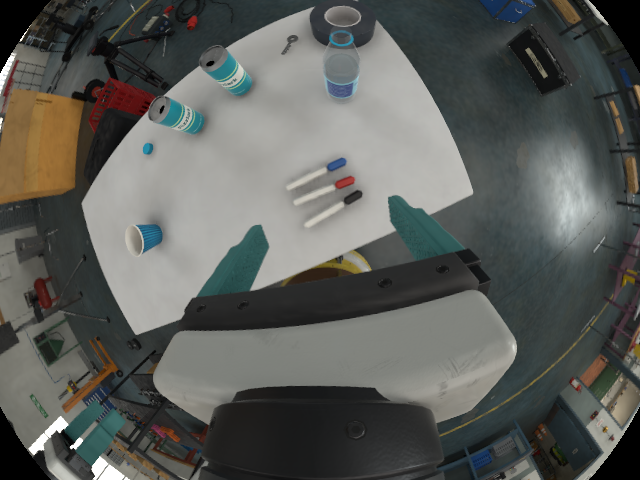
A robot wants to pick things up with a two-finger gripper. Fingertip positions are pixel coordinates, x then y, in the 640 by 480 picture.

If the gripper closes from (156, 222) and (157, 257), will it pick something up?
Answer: No

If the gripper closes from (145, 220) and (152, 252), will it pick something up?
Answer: Yes

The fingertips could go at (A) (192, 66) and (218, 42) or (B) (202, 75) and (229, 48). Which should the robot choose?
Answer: B

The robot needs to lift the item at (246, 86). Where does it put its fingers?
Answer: [[204, 78], [234, 50]]

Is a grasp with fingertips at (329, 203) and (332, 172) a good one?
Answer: No

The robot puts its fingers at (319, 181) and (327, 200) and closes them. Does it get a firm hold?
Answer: Yes

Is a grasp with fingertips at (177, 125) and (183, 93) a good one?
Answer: No

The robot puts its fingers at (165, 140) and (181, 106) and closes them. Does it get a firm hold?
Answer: No

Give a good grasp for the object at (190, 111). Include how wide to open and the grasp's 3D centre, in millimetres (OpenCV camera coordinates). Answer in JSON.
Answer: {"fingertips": [[159, 129], [175, 95]], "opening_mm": 78, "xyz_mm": [-311, -260, 310]}

